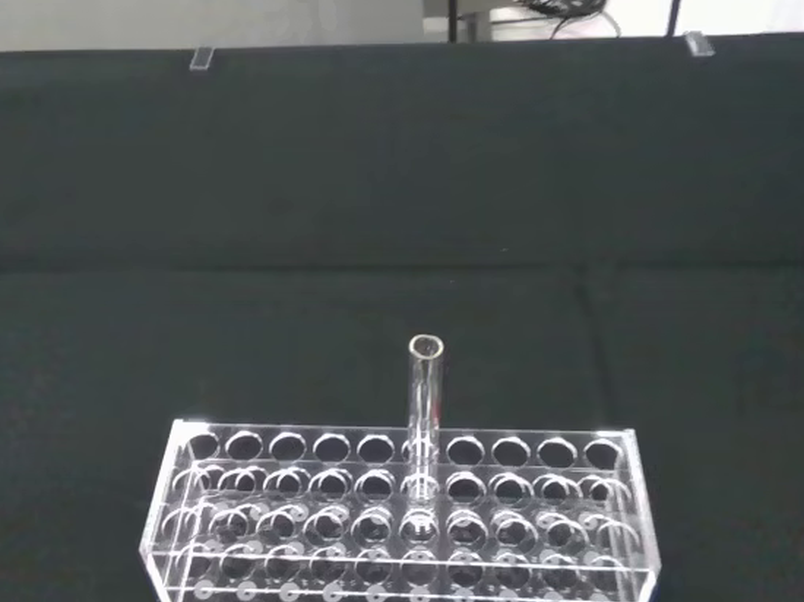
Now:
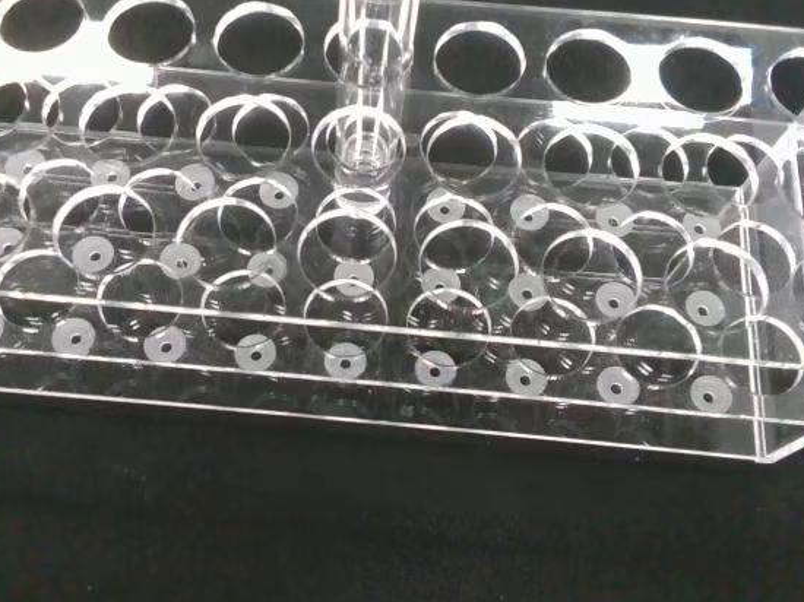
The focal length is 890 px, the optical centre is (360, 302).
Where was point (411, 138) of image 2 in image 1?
[440, 485]
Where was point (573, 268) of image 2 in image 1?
[519, 541]
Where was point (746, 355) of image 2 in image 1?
[600, 575]
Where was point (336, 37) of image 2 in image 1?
[406, 446]
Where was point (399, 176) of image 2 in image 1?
[437, 503]
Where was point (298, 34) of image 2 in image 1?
[391, 446]
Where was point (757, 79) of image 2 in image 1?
[580, 453]
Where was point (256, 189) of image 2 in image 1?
[375, 511]
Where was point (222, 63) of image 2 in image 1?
[361, 460]
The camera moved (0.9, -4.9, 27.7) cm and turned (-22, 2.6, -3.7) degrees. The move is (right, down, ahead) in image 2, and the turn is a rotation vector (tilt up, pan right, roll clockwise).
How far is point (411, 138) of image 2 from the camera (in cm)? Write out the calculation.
Match in image 1: (440, 485)
Lens distortion: small
Without the rotation = (440, 485) rotated by (22, -2.6, 3.7) degrees = (398, 143)
Disparity in x = 398 - 411 = -13 px
Pixels from centre = 398 - 360 = 38 px
Depth = (focal length * move right - pixels from centre * move ahead) / disparity = (890 * 0.9 - 38 * 27.7) / (-13) = (801 - 1052.6) / (-13) = -251.6 / (-13) = 19.4 cm
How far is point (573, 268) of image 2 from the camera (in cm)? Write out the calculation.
Match in image 1: (519, 541)
Lens distortion: small
Without the rotation = (519, 541) rotated by (22, -2.6, 3.7) degrees = (469, 201)
Disparity in x = 469 - 573 = -104 px
Pixels from centre = 469 - 360 = 109 px
Depth = (focal length * move right - pixels from centre * move ahead) / disparity = (890 * 0.9 - 109 * 27.7) / (-104) = (801 - 3019.3) / (-104) = -2218.3 / (-104) = 21.3 cm
